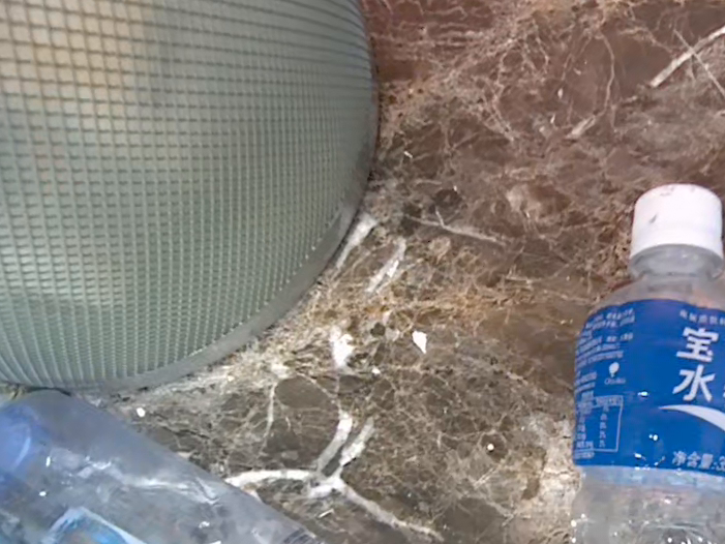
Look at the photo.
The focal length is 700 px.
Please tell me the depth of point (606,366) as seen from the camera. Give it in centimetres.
19.6 cm
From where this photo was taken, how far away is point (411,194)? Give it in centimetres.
29.4 cm
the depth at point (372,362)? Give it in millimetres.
276 mm
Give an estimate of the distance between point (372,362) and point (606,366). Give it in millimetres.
104 mm
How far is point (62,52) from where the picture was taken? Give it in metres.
0.184 m
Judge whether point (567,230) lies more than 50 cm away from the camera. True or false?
false
